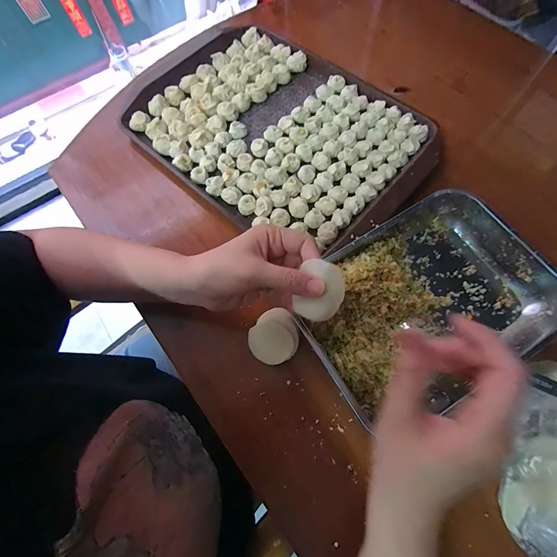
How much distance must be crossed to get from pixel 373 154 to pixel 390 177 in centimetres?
4.1

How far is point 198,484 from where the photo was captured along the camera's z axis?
308 mm

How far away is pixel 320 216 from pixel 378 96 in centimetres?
23.0

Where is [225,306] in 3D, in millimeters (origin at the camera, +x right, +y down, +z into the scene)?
(-52, 28, 286)

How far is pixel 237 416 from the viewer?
30.8 cm

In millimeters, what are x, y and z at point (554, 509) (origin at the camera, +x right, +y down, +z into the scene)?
(228, 191, 242)

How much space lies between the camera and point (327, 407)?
301mm

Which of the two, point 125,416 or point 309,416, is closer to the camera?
point 125,416

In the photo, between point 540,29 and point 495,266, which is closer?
point 495,266

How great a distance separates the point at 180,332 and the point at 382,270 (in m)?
0.24

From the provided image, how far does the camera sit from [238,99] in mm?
438

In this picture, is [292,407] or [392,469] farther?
[292,407]

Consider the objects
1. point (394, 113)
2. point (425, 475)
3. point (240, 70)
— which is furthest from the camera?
point (240, 70)

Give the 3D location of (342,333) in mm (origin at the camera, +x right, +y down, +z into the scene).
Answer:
(68, 58, 309)

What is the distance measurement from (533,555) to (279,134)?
519 mm

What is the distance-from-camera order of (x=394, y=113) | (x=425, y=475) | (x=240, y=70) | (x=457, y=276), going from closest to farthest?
(x=425, y=475)
(x=457, y=276)
(x=394, y=113)
(x=240, y=70)

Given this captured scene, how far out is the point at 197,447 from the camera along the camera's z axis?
365 millimetres

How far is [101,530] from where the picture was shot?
204 mm

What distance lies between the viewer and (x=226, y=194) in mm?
379

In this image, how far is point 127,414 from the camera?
0.27 metres

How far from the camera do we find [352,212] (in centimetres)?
36.6

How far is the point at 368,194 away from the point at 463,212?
0.373ft

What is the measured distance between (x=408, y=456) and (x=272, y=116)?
0.45m
